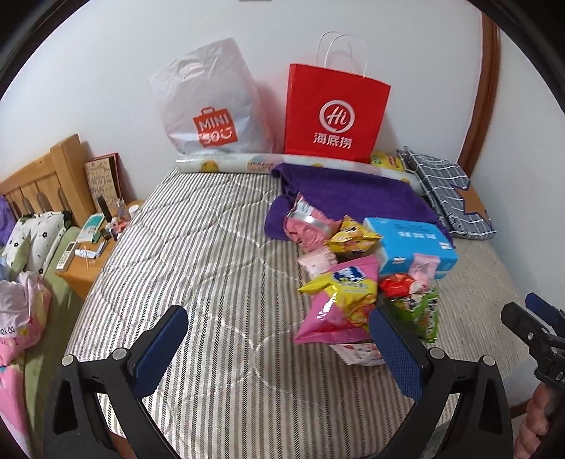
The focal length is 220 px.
estimated depth of the spot at pixel 423,268: 24.3 cm
estimated depth of the spot at pixel 196,318: 22.3 cm
estimated depth of the spot at pixel 245,232: 33.8 cm
estimated depth of the spot at pixel 319,383: 18.2 cm
estimated depth of the spot at pixel 343,167: 47.1 cm
